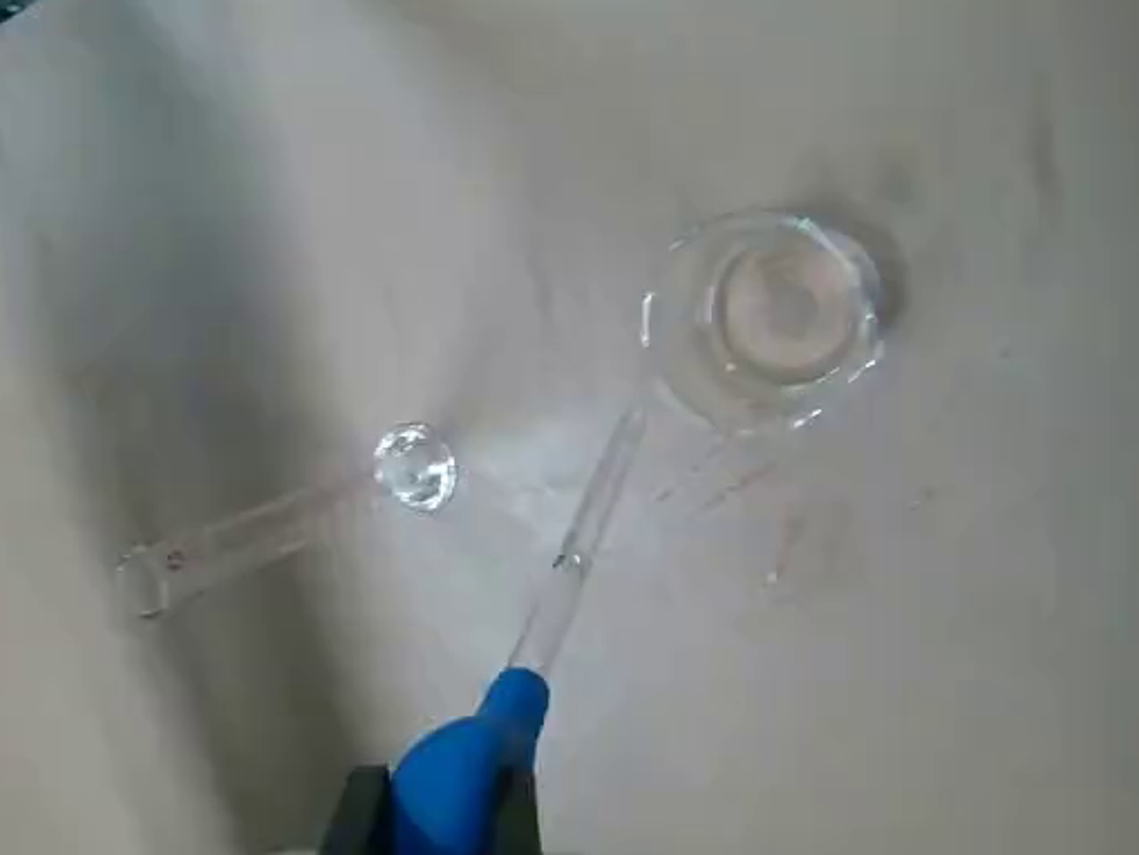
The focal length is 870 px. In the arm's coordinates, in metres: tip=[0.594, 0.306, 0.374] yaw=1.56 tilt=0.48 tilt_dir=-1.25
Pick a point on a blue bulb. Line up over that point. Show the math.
Blue bulb: pixel (444, 806)
Where the gripper would land: (780, 444)
Gap right in the image ≈ 0.006 m, after correcting for the viewing angle (in raw pixels, the point is left of the landing spot)
Gap up in the image ≈ 0.009 m, after correcting for the viewing angle (in raw pixels, the point is below the landing spot)
Image right, in the arm's axes = (cos(yaw), sin(yaw)) = (cos(1.56), sin(1.56)) = (0.011, 1.000)
Image up, in the arm's axes = (-sin(yaw), cos(yaw)) = (-1.000, 0.011)
Move = gap right * image right + gap up * image up = 0.006 * (0.011, 1.000) + 0.009 * (-1.000, 0.011) = (-0.009, 0.006) m
Target = tip + move = (0.594, 0.306) + (-0.009, 0.006) = (0.585, 0.312) m
Length of the move = sqrt((-0.009)^2 + 0.006^2) = 0.011 m
Lined up before the move (within 0.02 m)? 0.011 < 0.02, so yes
